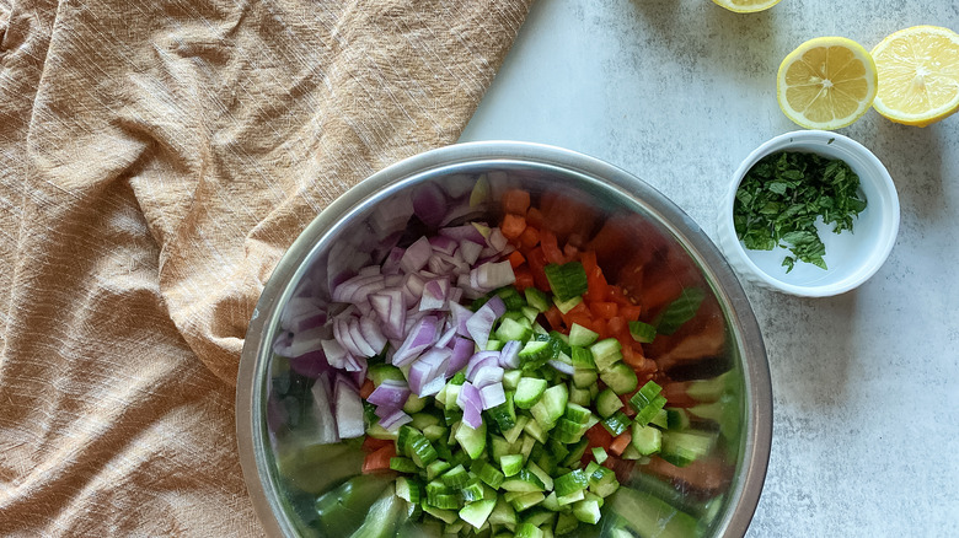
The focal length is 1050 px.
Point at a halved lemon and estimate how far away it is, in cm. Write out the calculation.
Location: (826, 82)
Edge pixels: (780, 101), (874, 64)
Span in pixels = √((874 − 780)² + (101 − 64)²) = 101 px
Actual span ≈ 5.3 cm
Distance from the camera = focal length × actual span / span in pixels = 1050 × 5.3 / 101 = 55.1 cm
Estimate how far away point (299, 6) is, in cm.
56.2
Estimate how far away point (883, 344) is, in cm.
56.8
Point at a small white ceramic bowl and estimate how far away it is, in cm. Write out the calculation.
Location: (839, 246)
Edge pixels: (744, 278), (888, 175)
Span in pixels = √((888 − 744)² + (278 − 175)²) = 177 px
Actual span ≈ 9.3 cm
Distance from the camera = focal length × actual span / span in pixels = 1050 × 9.3 / 177 = 55.2 cm
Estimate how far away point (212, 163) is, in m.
0.555
